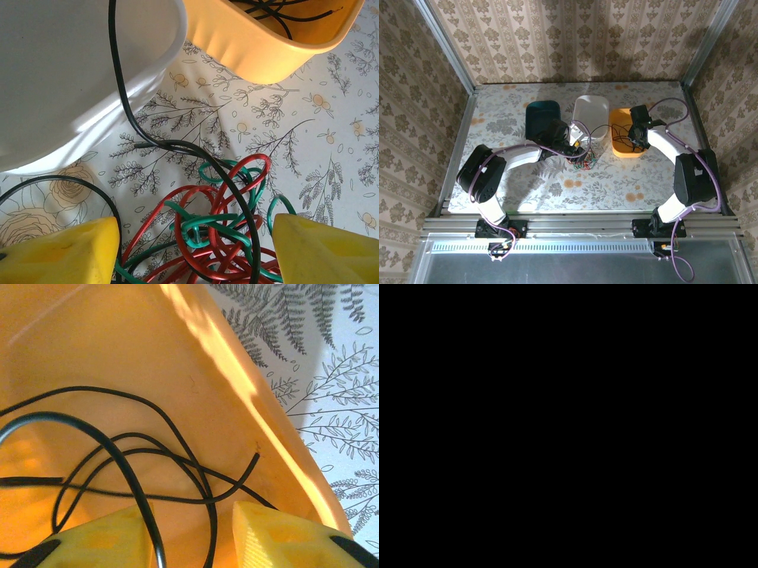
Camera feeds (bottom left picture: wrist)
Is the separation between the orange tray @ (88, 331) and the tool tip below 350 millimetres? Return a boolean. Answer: true
